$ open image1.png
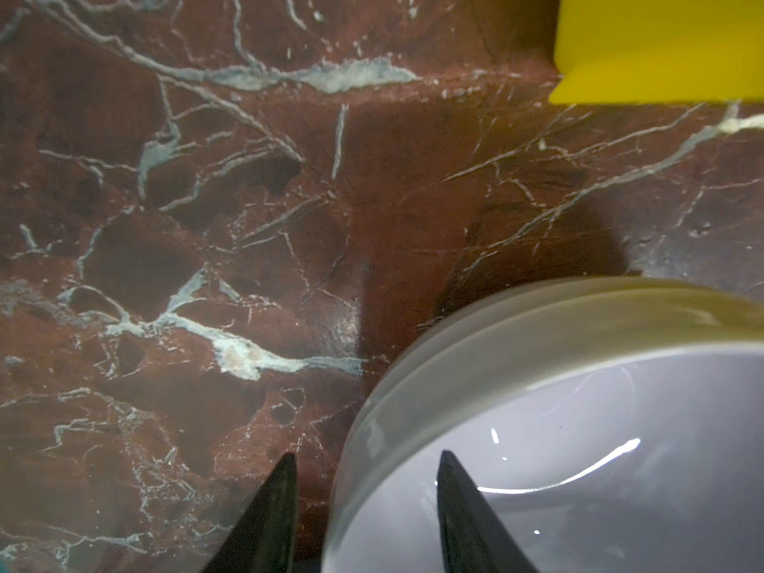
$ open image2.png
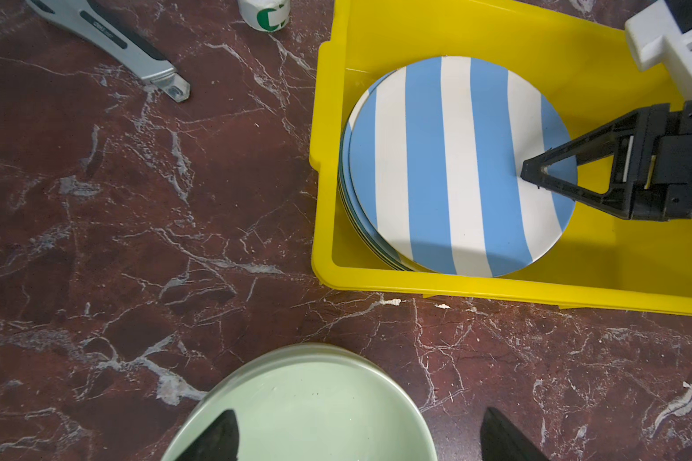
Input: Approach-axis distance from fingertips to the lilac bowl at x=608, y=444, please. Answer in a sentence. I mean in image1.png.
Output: The forward offset of the lilac bowl at x=608, y=444 from the gripper's fingertips along the gripper's pointing direction is 0.028 m.
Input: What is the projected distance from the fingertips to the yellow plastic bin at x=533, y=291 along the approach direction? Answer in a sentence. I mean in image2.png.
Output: Along the tool axis, the yellow plastic bin at x=533, y=291 sits beyond the tool tip by 0.114 m.
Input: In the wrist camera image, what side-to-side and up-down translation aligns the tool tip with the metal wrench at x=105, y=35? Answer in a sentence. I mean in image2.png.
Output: Aiming the tool tip at the metal wrench at x=105, y=35 without moving forward requires 0.228 m to the left and 0.132 m up.
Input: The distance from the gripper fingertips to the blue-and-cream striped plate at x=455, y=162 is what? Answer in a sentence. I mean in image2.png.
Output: Measured at the fingertips, my distance to the blue-and-cream striped plate at x=455, y=162 is 0.232 m.
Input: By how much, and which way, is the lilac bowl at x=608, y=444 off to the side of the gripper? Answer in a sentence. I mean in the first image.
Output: Seen from the wrist camera, the lilac bowl at x=608, y=444 is offset from the fingertips by 0.099 m to the right.
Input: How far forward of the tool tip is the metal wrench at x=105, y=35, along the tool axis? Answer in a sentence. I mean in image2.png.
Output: The remaining forward travel before the fingers are even with the metal wrench at x=105, y=35 is 0.267 m.
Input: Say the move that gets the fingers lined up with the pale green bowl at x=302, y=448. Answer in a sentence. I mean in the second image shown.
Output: To aim the arm at the pale green bowl at x=302, y=448, jog it 0.039 m to the left and 0.126 m down.
